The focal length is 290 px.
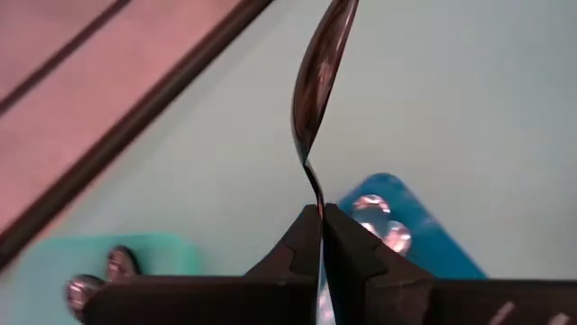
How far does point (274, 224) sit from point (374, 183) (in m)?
0.111

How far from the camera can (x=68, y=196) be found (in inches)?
12.62

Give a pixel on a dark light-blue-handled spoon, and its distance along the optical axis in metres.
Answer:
(317, 77), 0.094 metres

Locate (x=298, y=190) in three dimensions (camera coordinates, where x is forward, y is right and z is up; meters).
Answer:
(0.316, 0.009, -0.028)

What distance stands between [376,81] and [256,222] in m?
0.215

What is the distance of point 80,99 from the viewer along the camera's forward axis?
128.9cm

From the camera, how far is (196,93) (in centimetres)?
35.6

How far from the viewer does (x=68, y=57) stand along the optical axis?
1.376 metres

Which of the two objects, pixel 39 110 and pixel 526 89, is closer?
pixel 526 89

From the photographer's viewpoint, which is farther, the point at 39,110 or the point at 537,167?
the point at 39,110

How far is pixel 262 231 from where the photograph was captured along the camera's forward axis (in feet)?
1.003

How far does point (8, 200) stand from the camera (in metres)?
1.123

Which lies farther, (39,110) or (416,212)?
(39,110)

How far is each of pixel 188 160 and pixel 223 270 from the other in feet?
0.418

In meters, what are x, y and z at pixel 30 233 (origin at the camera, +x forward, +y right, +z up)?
(0.310, -0.281, -0.073)

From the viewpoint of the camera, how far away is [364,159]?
32.2 cm

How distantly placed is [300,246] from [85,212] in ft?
1.123

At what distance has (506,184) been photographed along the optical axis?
11.96 inches
